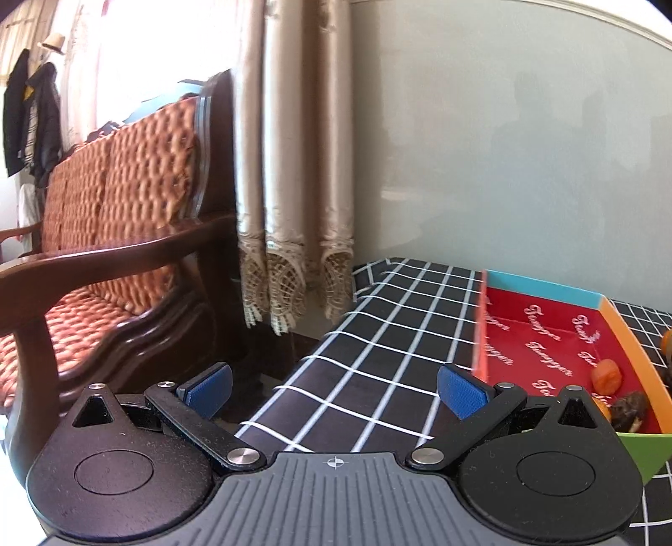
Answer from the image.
Measured from the camera, the surface at (227, 336) is 65.7 cm away.
Measured from the camera, the surface at (499, 77) is 39.8 cm away.
Measured from the camera, the surface at (419, 421) is 21.4 cm away.
Measured from the camera, the surface at (413, 255) is 59.3 cm away.
Measured from the camera, the surface at (183, 345) is 56.1 cm away.
